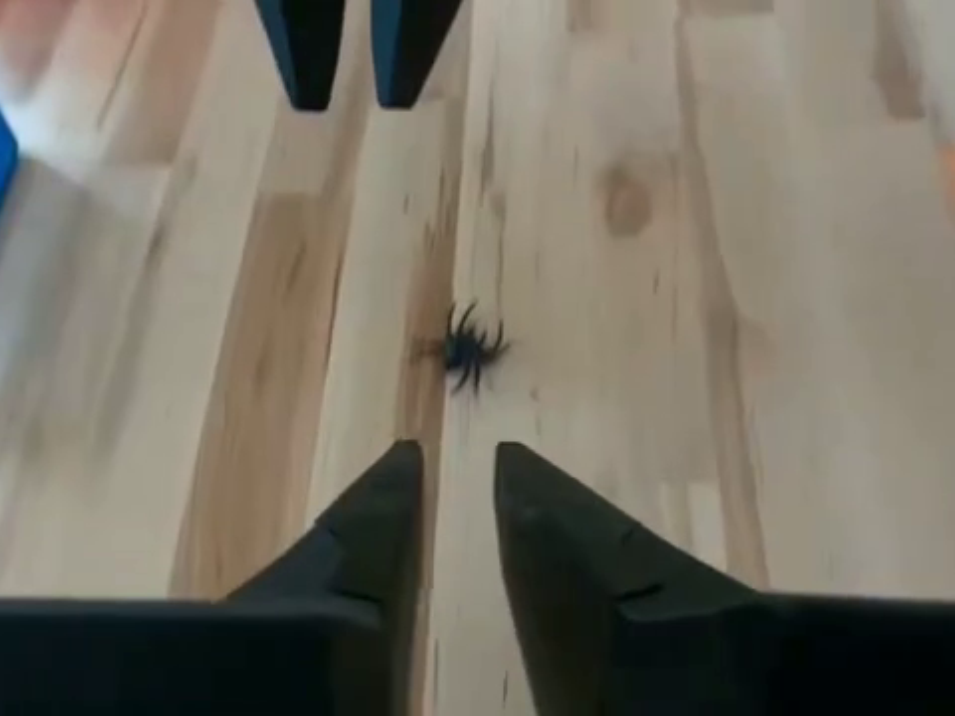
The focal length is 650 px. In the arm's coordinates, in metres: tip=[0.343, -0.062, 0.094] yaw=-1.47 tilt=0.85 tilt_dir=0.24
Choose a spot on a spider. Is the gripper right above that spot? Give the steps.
Spider: at (466, 349)
Spot straight below the gripper: (492, 578)
Gap right in the picture ≈ -0.004 m
Gap up in the picture ≈ 0.080 m
Picture right, in the arm's axes = (cos(yaw), sin(yaw)) = (cos(-1.47), sin(-1.47)) = (0.101, -0.995)
Picture up, in the arm's axes = (-sin(yaw), cos(yaw)) = (0.995, 0.101)
Move = gap right × picture right + gap up × picture up = -0.004 × (0.101, -0.995) + 0.080 × (0.995, 0.101) = (0.079, 0.012) m
Goal = tip + move = (0.343, -0.062) + (0.079, 0.012) = (0.422, -0.050) m
Distance to move = √(0.079² + 0.012²) = 0.080 m
Lined up (within 0.02 m)? 0.080 ≥ 0.02, so no
